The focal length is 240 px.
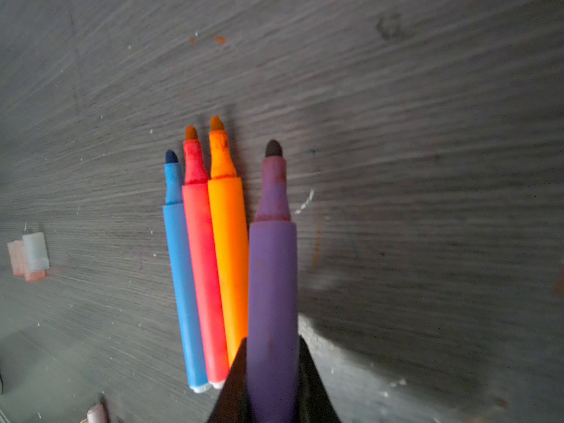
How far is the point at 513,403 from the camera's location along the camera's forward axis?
7.6cm

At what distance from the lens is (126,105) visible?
5.54 inches

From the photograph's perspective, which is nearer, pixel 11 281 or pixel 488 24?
pixel 488 24

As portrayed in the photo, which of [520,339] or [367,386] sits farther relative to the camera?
[367,386]

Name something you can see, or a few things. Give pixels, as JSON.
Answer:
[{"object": "purple pen", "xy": [270, 293]}]

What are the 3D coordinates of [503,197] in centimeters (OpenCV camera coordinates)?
(6.3, -0.4, 7.0)

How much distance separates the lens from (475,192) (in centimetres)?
7.3

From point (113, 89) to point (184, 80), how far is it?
0.063 meters

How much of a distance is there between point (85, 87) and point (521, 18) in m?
0.222

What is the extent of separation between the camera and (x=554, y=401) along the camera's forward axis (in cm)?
7.1

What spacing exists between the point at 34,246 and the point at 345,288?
0.979ft

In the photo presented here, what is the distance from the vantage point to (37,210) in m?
0.229

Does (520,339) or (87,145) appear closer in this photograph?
(520,339)

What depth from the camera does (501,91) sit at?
6.8 centimetres

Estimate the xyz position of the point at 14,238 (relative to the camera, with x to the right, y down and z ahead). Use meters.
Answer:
(-0.329, 0.031, 0.277)

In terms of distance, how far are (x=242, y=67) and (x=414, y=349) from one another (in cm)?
12.4

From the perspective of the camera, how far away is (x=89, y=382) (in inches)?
8.96

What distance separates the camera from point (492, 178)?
7.1 cm
